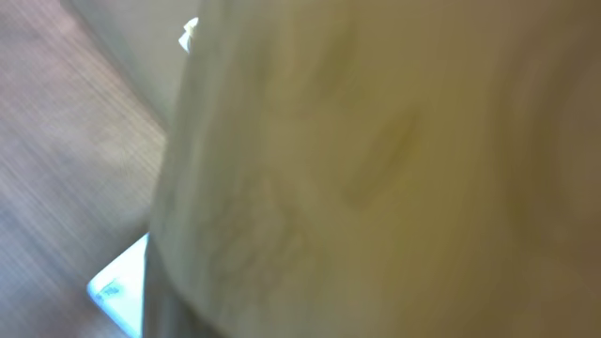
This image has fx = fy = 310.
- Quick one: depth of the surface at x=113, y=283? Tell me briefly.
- About 224 mm from the camera.
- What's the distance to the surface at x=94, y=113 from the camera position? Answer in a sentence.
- The surface at x=94, y=113 sits about 313 mm away.
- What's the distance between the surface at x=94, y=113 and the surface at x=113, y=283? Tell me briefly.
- Approximately 184 mm.
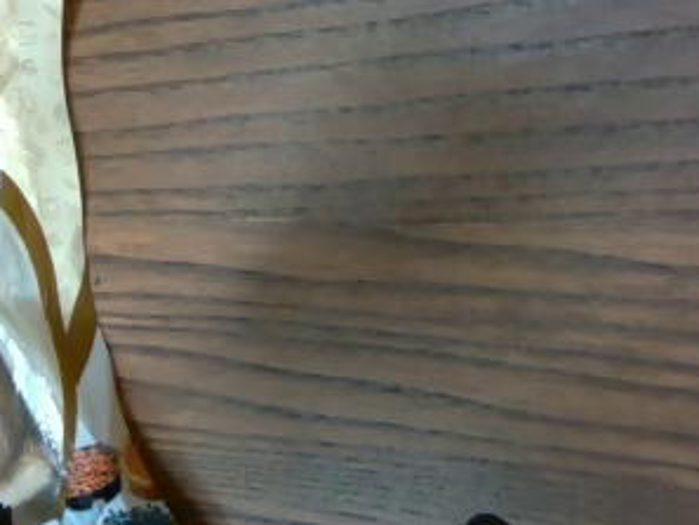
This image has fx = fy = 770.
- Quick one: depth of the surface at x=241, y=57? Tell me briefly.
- About 166 mm from the camera.
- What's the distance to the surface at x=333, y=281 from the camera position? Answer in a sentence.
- The surface at x=333, y=281 sits about 173 mm away.
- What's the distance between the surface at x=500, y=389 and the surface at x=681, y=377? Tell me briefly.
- Approximately 36 mm.
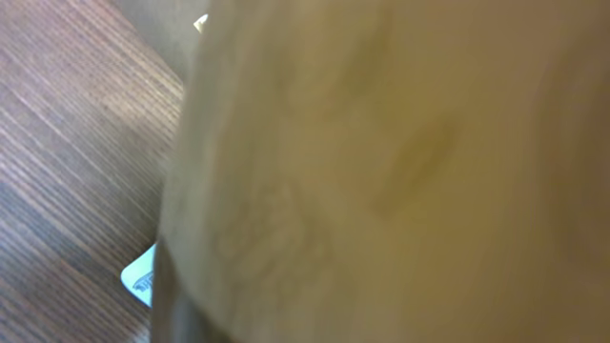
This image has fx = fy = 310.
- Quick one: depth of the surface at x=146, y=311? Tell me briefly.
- About 202 mm from the camera.
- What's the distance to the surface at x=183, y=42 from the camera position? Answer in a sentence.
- The surface at x=183, y=42 sits about 291 mm away.
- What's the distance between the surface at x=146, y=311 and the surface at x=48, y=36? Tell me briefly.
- Approximately 211 mm.
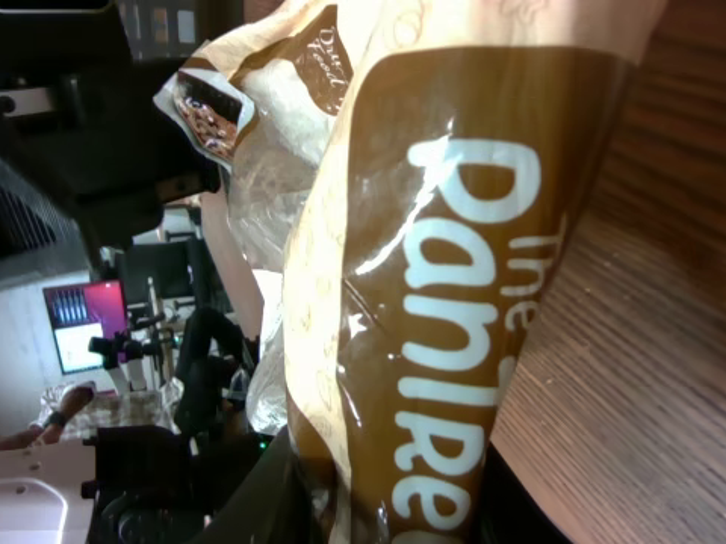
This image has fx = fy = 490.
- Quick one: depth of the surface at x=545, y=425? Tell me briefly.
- About 168 mm from the camera.
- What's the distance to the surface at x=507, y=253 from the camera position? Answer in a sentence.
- The surface at x=507, y=253 sits about 64 mm away.
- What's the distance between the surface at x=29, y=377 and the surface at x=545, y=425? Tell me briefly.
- Approximately 4522 mm.
